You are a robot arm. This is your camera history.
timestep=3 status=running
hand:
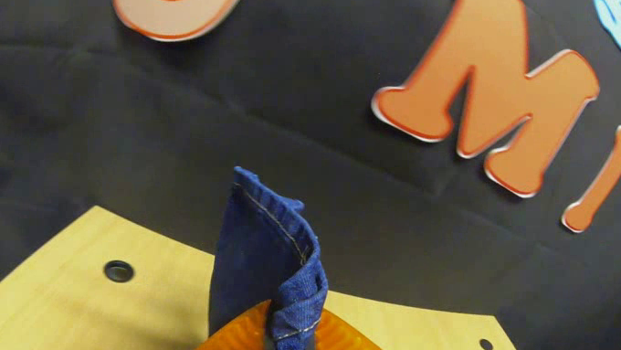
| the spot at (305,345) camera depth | 10.2 cm |
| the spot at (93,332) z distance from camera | 27.7 cm |
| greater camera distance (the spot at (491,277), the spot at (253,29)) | the spot at (491,277) |
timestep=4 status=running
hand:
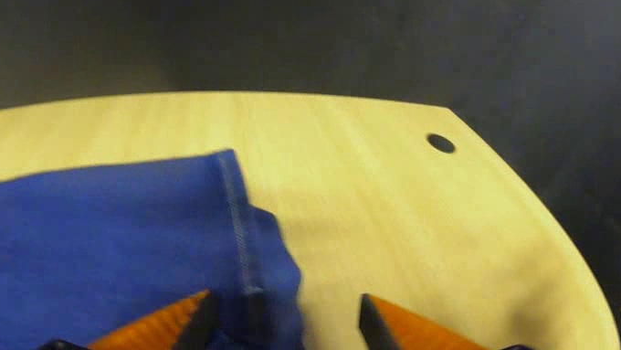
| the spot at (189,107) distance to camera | 40.9 cm |
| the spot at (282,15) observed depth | 38.0 cm |
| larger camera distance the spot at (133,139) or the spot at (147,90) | the spot at (147,90) |
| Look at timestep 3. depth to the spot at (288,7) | 35.4 cm |
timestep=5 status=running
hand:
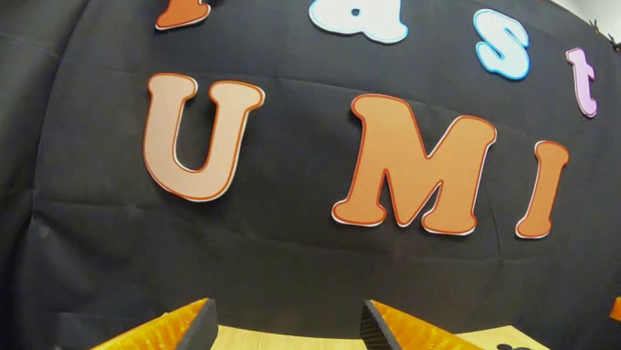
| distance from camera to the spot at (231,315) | 49.6 cm |
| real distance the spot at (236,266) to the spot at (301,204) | 17.5 cm |
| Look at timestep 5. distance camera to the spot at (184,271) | 48.5 cm |
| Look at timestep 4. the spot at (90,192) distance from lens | 25.7 cm |
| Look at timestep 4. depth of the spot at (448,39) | 42.0 cm |
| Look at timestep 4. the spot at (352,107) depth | 50.6 cm |
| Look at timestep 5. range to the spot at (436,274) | 47.5 cm |
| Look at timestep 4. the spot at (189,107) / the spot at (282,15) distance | 21.4 cm |
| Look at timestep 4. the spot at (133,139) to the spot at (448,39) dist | 53.2 cm |
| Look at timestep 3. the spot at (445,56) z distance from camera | 37.6 cm |
